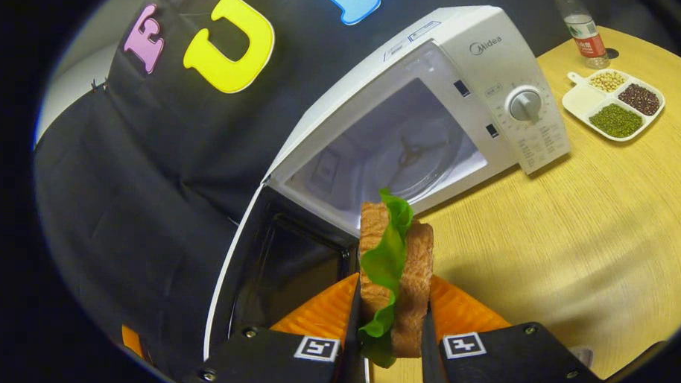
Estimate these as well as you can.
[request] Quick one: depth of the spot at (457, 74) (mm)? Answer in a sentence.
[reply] From the viewpoint of this photo, the spot at (457, 74) is 179 mm away.
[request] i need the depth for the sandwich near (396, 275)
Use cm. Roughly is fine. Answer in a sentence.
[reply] Measured from the camera, the sandwich near (396, 275) is 11 cm away.
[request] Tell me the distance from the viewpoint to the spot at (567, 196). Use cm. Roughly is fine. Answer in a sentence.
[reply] The distance from the camera to the spot at (567, 196) is 20 cm.
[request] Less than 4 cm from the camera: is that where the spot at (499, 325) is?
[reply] no
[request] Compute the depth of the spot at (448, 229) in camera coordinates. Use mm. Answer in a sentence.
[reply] Measured from the camera, the spot at (448, 229) is 329 mm away.
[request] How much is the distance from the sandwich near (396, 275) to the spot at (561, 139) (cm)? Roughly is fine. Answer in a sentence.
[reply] A string stretched from the sandwich near (396, 275) to the spot at (561, 139) would measure 29 cm.
